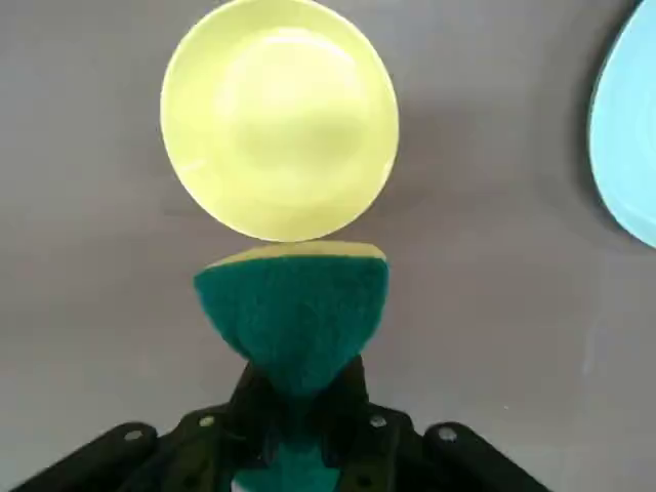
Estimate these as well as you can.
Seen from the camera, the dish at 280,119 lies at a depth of 9.1 inches.
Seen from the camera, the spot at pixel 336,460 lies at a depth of 4.3 inches.
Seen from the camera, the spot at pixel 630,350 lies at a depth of 11.4 inches.
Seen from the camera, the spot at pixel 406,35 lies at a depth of 8.4 inches.
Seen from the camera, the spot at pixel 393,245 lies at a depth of 10.4 inches.
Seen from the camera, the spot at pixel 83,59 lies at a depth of 8.9 inches.
